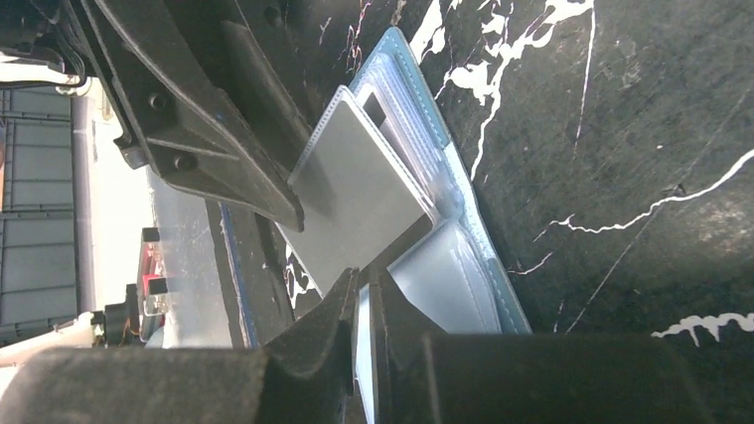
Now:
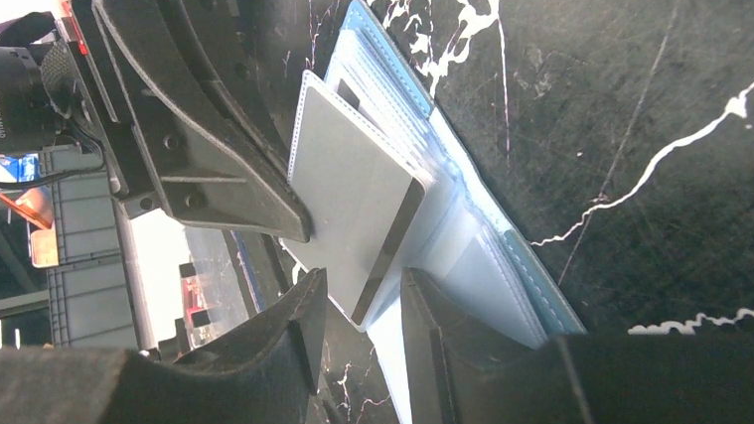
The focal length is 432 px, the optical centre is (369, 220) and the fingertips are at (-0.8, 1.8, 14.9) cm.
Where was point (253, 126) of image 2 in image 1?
[282, 86]
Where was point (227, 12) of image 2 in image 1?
out of view
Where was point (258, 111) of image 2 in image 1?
[289, 67]
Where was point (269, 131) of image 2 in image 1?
[298, 94]
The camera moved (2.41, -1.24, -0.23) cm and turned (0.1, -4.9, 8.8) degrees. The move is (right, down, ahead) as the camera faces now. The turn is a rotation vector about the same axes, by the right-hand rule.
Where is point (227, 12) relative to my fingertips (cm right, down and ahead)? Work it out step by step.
In image 1: out of view, so can't triangulate
Depth: about 19.7 cm
Right of the camera = (x - centre x) * depth / focal length = (227 - 369) * 19.7 / 432 = -6.5 cm
Down from the camera = (y - centre y) * depth / focal length = (12 - 220) * 19.7 / 432 = -9.5 cm
Offset = (right, down, depth) - fingertips = (-6.5, -9.5, 19.7) - (-0.8, 1.8, 14.9) = (-5.7, -11.3, 4.8) cm
Between the fingers? no
